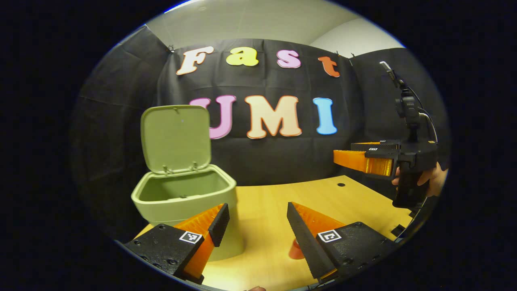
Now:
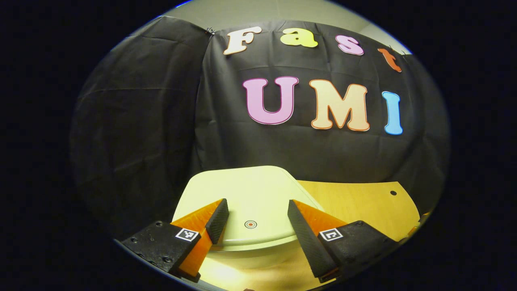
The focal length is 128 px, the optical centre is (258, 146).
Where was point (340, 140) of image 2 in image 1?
[275, 146]
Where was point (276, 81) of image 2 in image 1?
[217, 99]
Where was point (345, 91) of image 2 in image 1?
[277, 103]
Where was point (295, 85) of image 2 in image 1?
[233, 102]
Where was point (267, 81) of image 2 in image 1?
[210, 100]
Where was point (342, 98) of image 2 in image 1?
[274, 109]
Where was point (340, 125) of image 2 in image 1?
[273, 133]
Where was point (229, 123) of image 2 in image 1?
hidden
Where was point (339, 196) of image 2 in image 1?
[284, 194]
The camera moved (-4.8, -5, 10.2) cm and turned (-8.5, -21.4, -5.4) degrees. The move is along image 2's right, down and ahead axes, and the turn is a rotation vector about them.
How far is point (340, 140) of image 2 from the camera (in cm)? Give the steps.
In image 1: (275, 146)
Lens distortion: too large to triangulate
Depth ~ 57.4 cm
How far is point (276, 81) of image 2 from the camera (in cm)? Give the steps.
In image 1: (217, 99)
Lens distortion: too large to triangulate
Depth ~ 59.0 cm
